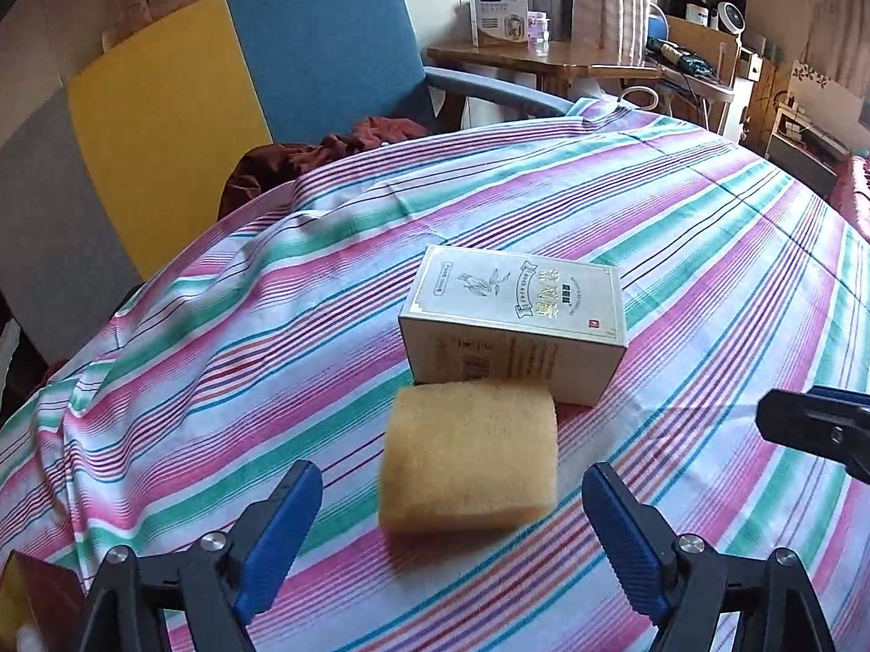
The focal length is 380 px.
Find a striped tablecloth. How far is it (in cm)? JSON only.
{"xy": [727, 275], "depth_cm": 23.2}
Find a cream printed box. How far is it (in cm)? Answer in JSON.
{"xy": [514, 319], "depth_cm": 15.3}
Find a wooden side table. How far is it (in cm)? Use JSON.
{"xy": [544, 53], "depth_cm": 71.0}
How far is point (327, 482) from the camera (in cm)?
16.4
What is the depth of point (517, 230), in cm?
26.7
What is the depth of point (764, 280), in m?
0.23
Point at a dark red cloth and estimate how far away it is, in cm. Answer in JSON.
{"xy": [332, 148], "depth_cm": 42.9}
